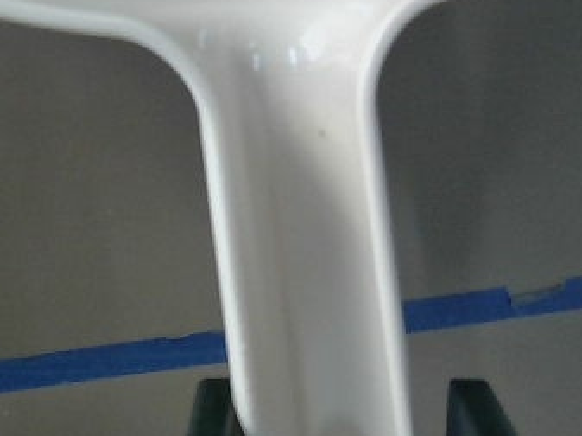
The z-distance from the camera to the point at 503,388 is 219 millimetres.
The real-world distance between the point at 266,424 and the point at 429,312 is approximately 85 millimetres.
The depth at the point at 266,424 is 139 millimetres.
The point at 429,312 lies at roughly 213 millimetres from the camera.
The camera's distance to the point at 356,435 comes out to 146 millimetres.
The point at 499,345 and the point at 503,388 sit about 12 millimetres from each other.
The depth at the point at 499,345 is 217 millimetres.
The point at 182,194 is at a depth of 201 millimetres.
